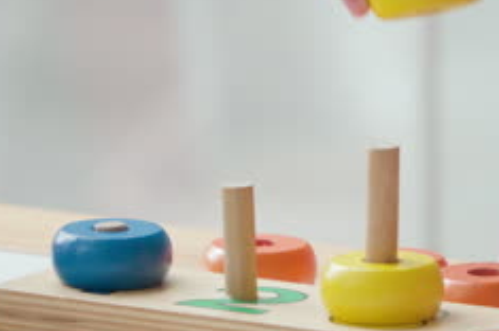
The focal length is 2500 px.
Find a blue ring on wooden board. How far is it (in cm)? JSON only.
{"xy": [111, 255], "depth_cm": 85.2}
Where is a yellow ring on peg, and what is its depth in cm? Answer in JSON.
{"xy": [383, 289], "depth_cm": 80.3}
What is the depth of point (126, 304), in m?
0.838
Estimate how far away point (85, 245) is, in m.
0.855
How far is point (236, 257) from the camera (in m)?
0.843
